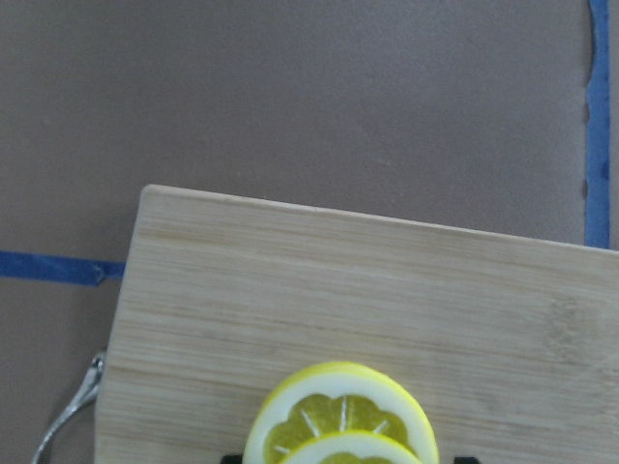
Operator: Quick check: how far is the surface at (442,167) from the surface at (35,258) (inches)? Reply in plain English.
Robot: They're about 6.6 inches apart.
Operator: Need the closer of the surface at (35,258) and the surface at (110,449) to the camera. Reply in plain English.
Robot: Going with the surface at (110,449).
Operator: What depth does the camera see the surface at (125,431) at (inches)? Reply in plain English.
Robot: I'd say 5.8 inches.
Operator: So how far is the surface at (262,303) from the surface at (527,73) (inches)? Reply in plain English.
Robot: Around 5.9 inches.
